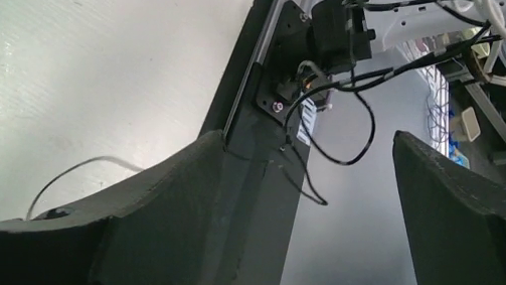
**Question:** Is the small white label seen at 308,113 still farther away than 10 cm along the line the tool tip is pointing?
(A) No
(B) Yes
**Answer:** B

